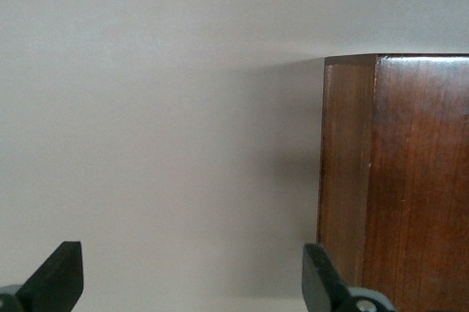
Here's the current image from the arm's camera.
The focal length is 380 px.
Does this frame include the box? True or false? True.
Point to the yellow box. No yellow box visible.
